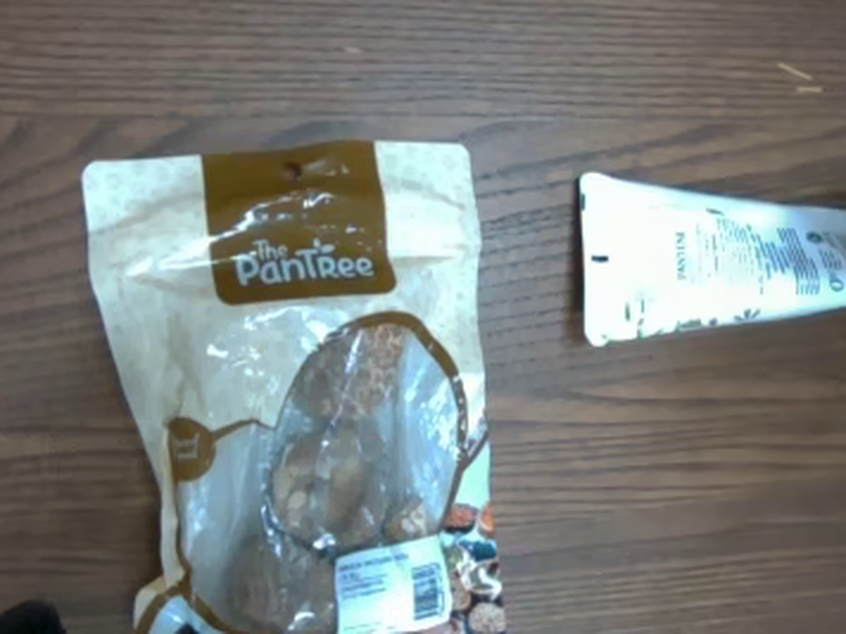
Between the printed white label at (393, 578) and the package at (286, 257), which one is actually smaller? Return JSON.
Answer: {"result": "printed white label"}
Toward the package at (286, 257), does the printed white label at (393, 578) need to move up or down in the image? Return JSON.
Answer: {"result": "up"}
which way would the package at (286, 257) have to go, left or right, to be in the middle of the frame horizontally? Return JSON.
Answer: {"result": "right"}
